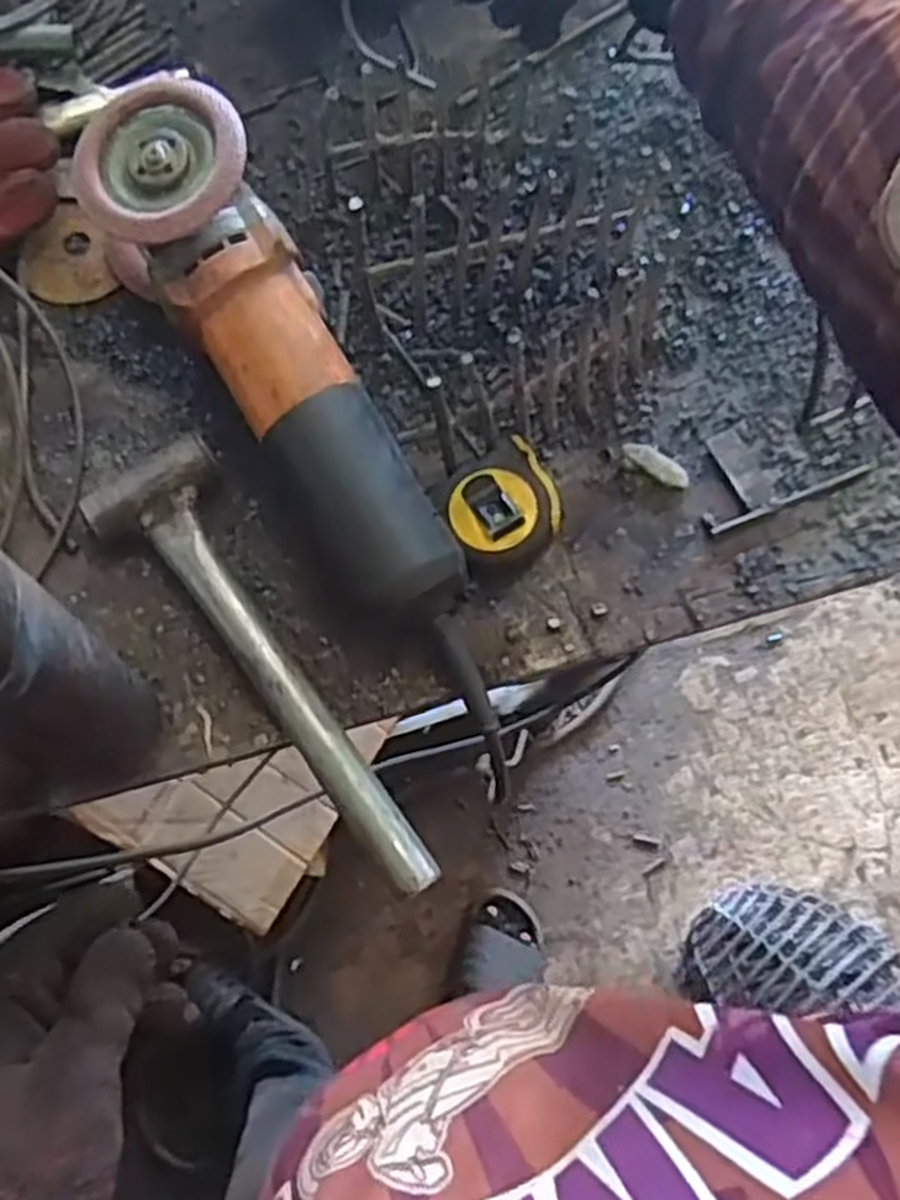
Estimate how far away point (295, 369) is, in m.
0.406
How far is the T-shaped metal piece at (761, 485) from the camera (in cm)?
47.2
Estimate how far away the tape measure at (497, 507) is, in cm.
46.2
